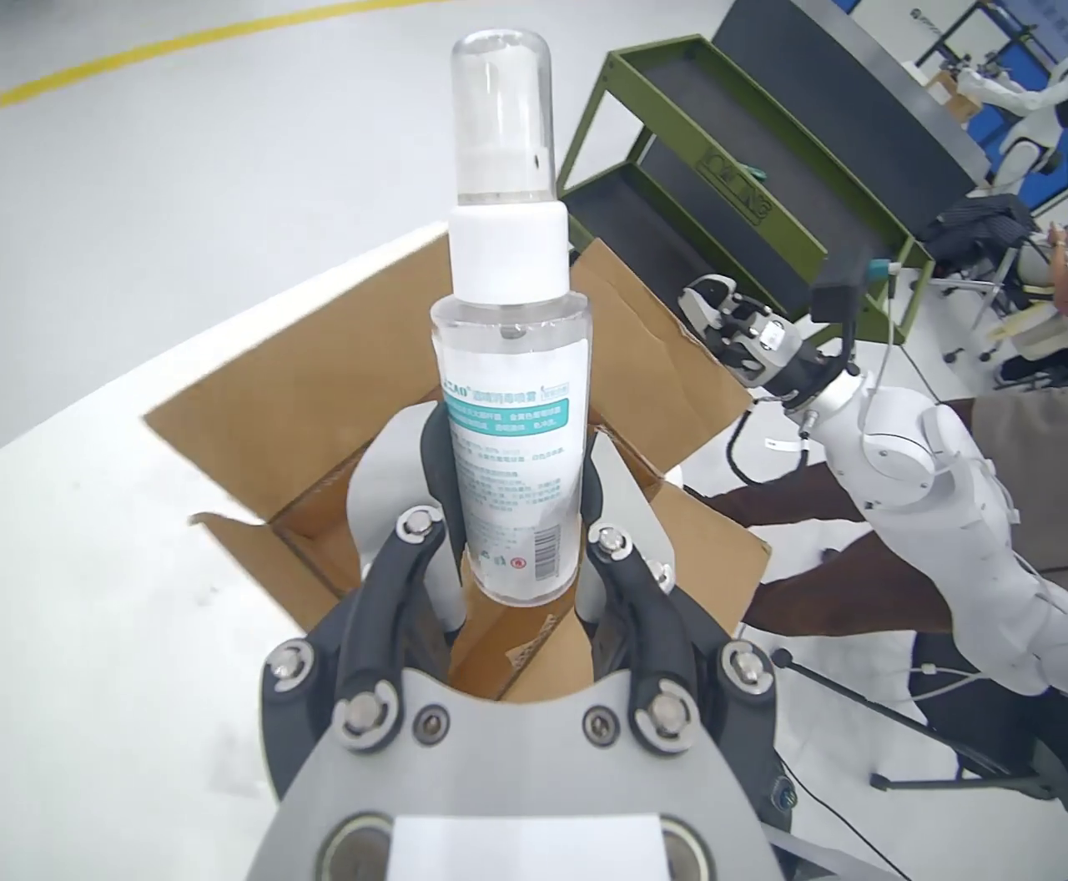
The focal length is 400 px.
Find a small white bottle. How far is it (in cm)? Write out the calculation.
Pixel: (513, 331)
Endpoints: (433, 330), (588, 305)
Size in the image = √((588 − 433)² + (330 − 305)²) = 157 px
Actual size ≈ 3.7 cm
Depth = focal length × actual size / size in the image = 400 × 3.7 / 157 = 9.4 cm
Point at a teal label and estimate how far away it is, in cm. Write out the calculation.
Pixel: (484, 420)
Endpoints: (449, 414), (567, 418)
Size in the image = √((567 − 449)² + (418 − 414)²) = 118 px
Actual size ≈ 3.1 cm
Depth = focal length × actual size / size in the image = 400 × 3.1 / 118 = 10.5 cm
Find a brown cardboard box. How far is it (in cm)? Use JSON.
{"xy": [279, 426], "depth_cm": 29.0}
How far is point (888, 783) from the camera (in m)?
1.18
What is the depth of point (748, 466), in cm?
150.5
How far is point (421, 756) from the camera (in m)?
0.05
